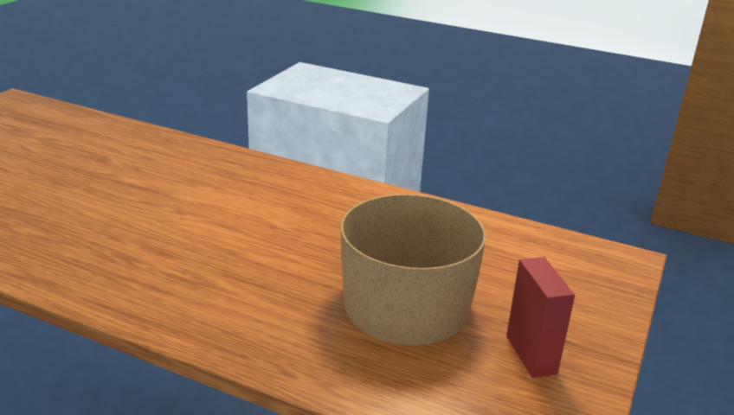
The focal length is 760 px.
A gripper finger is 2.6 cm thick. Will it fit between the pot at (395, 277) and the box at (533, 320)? Yes.
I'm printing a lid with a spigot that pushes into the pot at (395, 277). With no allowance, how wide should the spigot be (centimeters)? 21.0
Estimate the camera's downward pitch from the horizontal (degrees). 29
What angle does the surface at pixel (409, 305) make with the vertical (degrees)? 4
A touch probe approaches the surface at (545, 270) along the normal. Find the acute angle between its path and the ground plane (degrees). 90
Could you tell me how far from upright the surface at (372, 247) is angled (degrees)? 5
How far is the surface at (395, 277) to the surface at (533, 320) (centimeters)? 19.9
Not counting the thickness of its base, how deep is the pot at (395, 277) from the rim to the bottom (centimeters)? 13.9
